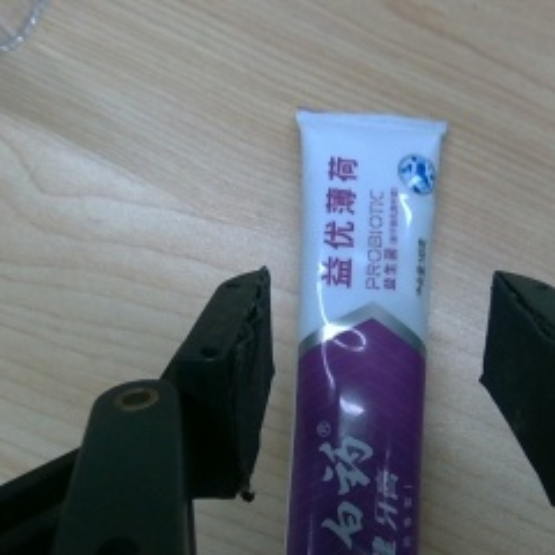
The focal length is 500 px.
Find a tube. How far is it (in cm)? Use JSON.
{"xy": [368, 153], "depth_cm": 14.6}
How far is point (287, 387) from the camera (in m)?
0.146
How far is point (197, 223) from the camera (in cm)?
15.6
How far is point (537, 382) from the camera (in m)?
0.082
